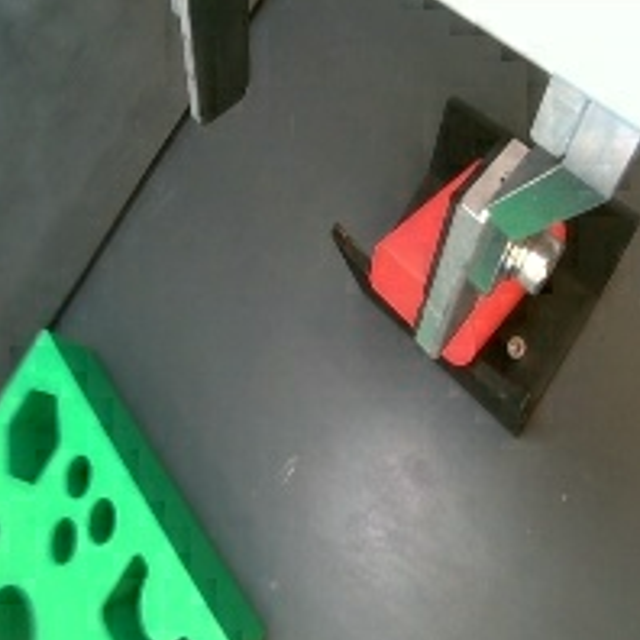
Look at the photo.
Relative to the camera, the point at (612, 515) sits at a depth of 28.1 centimeters.
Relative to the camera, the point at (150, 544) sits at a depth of 30.5 centimeters.
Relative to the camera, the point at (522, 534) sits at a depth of 29.1 centimeters.
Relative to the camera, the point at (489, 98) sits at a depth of 35.5 centimeters.
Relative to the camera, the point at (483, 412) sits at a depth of 31.2 centimeters.
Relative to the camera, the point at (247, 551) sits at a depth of 33.7 centimeters.
